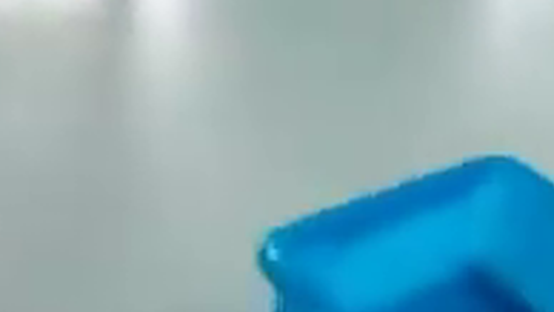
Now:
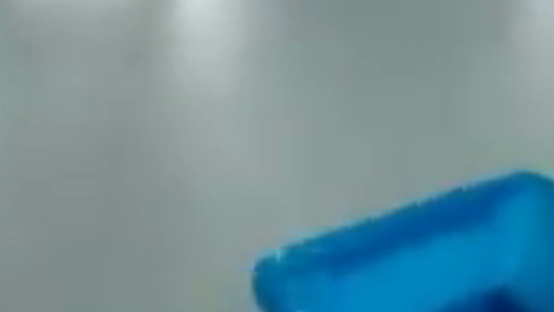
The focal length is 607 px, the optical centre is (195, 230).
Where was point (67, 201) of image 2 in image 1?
[58, 200]
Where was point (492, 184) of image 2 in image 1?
[468, 166]
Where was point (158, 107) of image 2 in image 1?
[139, 113]
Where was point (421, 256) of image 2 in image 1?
[405, 229]
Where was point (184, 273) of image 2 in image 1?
[178, 261]
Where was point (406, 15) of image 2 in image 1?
[370, 25]
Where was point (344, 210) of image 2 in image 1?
[324, 200]
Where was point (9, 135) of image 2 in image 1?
out of view
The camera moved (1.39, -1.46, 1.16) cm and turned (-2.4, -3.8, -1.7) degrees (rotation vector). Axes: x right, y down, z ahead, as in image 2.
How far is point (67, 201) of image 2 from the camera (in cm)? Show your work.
In image 1: (58, 200)
Lens distortion: small
Corrected for the turn = (58, 200) rotated by (2.4, 3.8, 1.7) degrees = (101, 172)
Shift in x = 101 - 67 = 34 px
Pixels from centre = 101 - 195 = -94 px
Depth = (focal length * move right - pixels from centre * move ahead) / shift = (607 * 1.39 - (-94) * 1.16) / 34 = (843.73 - (-109.04)) / 34 = 952.77 / 34 = 28.0 cm
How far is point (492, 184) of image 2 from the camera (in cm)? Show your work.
In image 1: (468, 166)
Lens distortion: too large to triangulate
Depth by eye ~ 19.5 cm
